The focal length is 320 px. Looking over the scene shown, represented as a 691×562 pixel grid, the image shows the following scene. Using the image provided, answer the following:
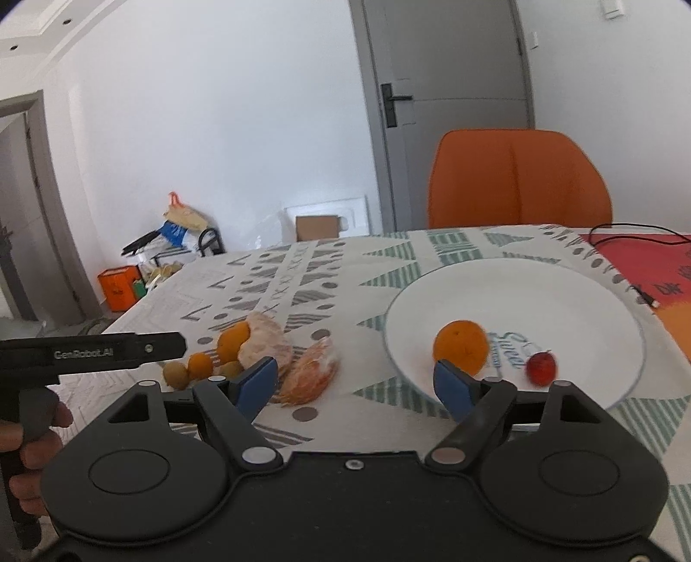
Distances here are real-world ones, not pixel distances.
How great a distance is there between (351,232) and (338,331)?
1.480 metres

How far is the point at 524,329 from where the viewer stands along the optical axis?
249mm

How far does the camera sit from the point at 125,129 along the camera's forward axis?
157.8 centimetres

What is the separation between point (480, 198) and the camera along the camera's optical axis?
674 mm

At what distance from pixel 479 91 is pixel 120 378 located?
1748mm

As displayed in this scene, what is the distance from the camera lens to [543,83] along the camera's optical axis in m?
1.111

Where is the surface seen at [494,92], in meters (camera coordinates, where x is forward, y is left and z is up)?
(1.315, -0.711, 0.982)

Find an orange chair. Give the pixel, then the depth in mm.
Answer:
(518, 177), 682 mm

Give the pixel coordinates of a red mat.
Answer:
[648,268]

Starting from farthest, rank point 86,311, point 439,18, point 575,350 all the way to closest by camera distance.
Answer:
point 86,311, point 439,18, point 575,350

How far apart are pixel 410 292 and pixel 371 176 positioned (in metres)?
1.464

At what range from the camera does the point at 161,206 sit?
1.816 metres

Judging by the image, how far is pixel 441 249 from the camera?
424 mm

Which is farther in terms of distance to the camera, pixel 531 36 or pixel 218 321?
pixel 531 36

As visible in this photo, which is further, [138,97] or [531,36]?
[138,97]

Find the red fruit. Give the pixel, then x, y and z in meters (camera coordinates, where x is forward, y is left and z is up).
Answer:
(541,368), at (0.188, -0.127, -0.056)

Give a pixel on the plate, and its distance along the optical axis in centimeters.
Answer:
(540,294), 26.6 centimeters

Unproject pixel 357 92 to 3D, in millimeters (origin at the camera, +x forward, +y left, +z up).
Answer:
(1419, -15, 975)

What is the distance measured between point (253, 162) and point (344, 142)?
52.4 centimetres

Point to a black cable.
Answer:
(626, 236)

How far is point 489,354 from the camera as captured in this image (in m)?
0.235

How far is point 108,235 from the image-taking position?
1.971m
